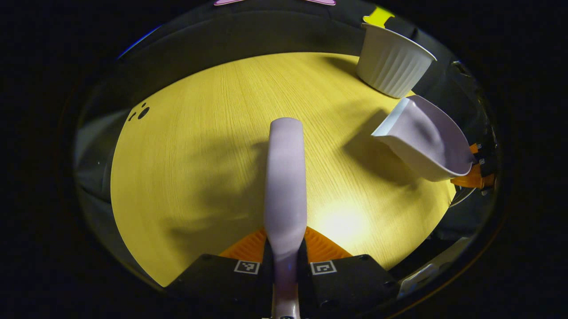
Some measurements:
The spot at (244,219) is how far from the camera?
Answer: Along the camera's viewing axis, the spot at (244,219) is 0.164 meters out.
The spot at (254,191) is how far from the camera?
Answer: Along the camera's viewing axis, the spot at (254,191) is 0.178 meters out.
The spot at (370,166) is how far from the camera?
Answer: Along the camera's viewing axis, the spot at (370,166) is 0.193 meters out.
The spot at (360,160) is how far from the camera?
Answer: Along the camera's viewing axis, the spot at (360,160) is 0.196 meters out.
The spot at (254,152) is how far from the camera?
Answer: Along the camera's viewing axis, the spot at (254,152) is 0.197 meters out.
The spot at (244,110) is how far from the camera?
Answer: Along the camera's viewing axis, the spot at (244,110) is 0.227 meters out.
